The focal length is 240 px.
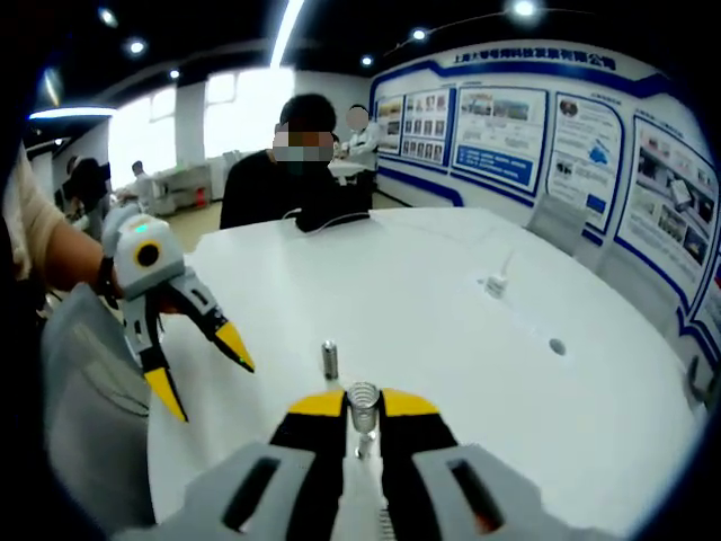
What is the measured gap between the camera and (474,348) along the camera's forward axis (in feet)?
0.974

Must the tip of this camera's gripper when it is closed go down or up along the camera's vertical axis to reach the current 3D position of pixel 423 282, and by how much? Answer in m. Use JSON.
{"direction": "up", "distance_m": 0.056}

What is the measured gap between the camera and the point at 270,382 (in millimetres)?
239

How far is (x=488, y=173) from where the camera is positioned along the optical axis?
204.3 centimetres

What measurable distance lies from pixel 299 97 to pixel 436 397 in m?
0.724

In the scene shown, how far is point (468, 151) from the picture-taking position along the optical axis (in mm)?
2193

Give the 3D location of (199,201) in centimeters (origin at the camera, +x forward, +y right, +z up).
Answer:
(350.3, -308.5, 146.8)

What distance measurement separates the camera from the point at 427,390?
244 millimetres

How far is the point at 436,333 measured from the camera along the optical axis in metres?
0.323

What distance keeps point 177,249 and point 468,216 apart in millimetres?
918

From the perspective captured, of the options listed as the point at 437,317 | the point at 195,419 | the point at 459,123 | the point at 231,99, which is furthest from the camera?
the point at 231,99

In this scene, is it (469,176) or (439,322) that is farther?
(469,176)

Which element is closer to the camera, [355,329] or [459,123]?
[355,329]

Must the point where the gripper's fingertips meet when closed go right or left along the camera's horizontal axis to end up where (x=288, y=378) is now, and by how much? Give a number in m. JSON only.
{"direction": "left", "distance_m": 0.091}

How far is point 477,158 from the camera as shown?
211.2 cm

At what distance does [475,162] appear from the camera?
2150 mm

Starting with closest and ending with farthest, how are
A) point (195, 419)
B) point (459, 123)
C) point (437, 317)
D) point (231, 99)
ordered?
point (195, 419) < point (437, 317) < point (459, 123) < point (231, 99)

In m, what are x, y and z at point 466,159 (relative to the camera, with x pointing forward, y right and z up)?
(2.250, 1.158, 1.350)

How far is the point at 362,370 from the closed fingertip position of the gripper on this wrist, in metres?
0.149

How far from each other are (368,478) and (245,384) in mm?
169

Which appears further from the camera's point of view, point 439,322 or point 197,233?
point 197,233

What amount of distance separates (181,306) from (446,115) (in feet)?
10.335

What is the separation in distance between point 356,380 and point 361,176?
7.230 ft

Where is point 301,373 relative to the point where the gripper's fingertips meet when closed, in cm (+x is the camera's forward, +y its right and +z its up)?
(13.0, -7.7, -4.8)

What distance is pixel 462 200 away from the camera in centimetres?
249.8

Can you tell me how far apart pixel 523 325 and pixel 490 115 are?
2464 millimetres

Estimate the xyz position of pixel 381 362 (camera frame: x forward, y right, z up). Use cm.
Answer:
(27.7, 2.1, -10.1)
